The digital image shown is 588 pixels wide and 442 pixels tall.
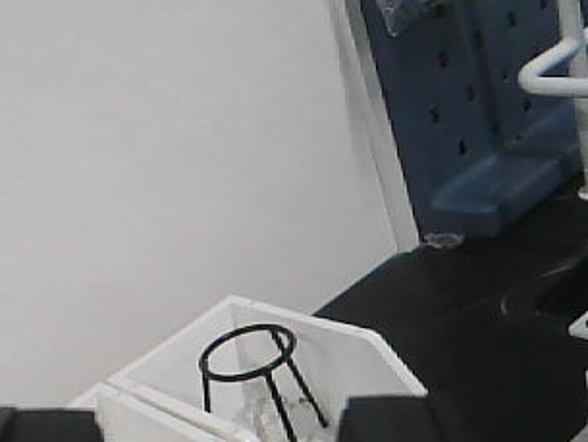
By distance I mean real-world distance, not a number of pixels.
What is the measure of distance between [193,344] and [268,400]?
13.6 cm

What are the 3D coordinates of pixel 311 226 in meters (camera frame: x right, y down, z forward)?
(0.021, 0.007, 1.072)

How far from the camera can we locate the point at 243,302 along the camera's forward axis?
896 millimetres

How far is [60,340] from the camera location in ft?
2.855

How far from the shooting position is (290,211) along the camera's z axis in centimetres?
104.6

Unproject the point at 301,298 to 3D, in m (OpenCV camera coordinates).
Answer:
(0.010, 0.087, 1.072)

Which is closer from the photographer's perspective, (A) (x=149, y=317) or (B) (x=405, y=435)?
(B) (x=405, y=435)

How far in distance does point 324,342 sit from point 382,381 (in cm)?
6.4

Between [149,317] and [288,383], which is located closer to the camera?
[288,383]

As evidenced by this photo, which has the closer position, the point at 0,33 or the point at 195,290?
the point at 0,33

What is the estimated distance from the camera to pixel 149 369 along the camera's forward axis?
844mm

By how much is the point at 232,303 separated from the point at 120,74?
240mm

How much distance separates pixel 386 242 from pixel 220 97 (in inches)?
12.07

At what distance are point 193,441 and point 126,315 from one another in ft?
0.771

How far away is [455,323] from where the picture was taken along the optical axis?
985 millimetres

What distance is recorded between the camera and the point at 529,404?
2.750ft

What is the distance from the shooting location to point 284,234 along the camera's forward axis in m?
1.045

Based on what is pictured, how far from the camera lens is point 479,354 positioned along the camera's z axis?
36.47 inches

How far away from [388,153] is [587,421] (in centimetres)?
42.4

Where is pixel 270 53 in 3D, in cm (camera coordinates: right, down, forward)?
(-2.3, -17.6, 100.3)

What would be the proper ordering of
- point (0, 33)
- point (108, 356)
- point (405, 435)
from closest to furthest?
point (405, 435), point (0, 33), point (108, 356)

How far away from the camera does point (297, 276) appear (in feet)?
3.498

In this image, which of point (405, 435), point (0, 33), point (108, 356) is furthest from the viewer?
point (108, 356)
